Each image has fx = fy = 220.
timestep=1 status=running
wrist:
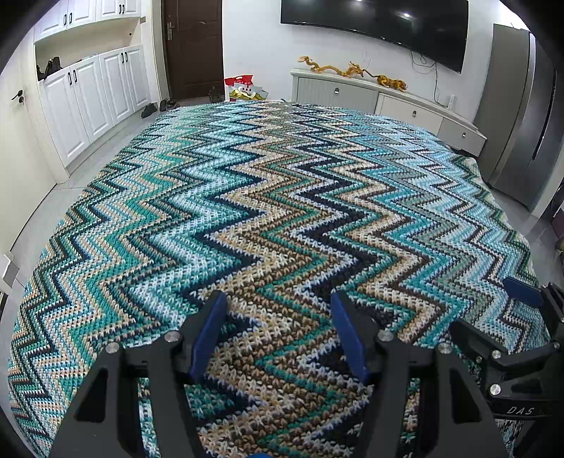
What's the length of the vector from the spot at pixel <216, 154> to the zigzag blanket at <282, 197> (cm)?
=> ~10.4 cm
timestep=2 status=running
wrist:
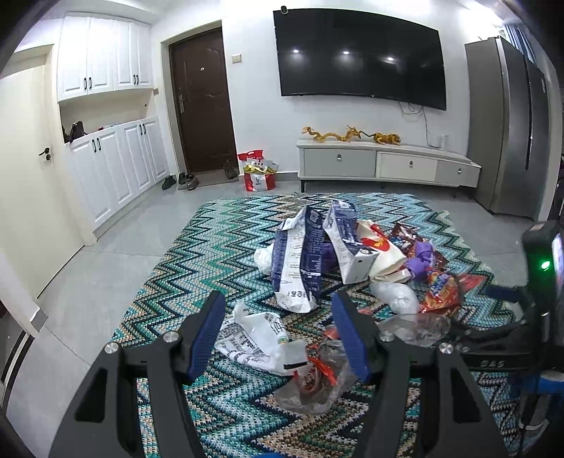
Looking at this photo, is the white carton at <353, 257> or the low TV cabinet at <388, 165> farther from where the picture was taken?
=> the low TV cabinet
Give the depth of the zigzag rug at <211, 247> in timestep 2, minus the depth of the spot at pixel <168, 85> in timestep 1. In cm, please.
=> -155.0 cm
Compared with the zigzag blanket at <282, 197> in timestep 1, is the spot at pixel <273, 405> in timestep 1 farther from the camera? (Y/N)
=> N
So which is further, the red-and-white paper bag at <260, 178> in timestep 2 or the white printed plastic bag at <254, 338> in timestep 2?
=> the red-and-white paper bag
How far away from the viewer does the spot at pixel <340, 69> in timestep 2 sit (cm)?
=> ~133.6 cm
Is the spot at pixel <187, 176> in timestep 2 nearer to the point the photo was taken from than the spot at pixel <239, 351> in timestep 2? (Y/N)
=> N
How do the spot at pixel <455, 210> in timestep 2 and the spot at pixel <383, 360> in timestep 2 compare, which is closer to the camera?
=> the spot at pixel <383, 360> in timestep 2
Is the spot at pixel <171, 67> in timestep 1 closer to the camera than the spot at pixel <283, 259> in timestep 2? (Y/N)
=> N
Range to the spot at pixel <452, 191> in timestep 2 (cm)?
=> ~161.9 cm
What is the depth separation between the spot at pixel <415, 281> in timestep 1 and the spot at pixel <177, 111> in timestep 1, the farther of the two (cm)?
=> ~22.0 cm
